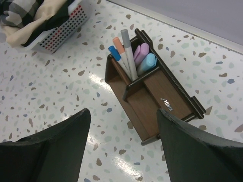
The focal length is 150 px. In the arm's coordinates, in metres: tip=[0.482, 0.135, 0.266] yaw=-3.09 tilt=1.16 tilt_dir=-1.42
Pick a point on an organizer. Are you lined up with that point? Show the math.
Organizer: at (159, 100)
Spot straight below the gripper: (141, 123)
Offset right in the image: about 0.038 m
Offset up in the image: about 0.035 m
Image right, in the arm's axes = (cos(yaw), sin(yaw)) = (cos(-3.09), sin(-3.09)) = (-0.999, -0.052)
Image up, in the arm's axes = (-sin(yaw), cos(yaw)) = (0.052, -0.999)
Move = offset right * image right + offset up * image up = 0.038 * (-0.999, -0.052) + 0.035 * (0.052, -0.999) = (-0.036, -0.037) m
Goal = tip + move = (0.482, 0.135) + (-0.036, -0.037) = (0.446, 0.098) m
Length of the move = sqrt((-0.036)^2 + (-0.037)^2) = 0.052 m
Lined up (within 0.02 m)? 0.052 >= 0.02, so no
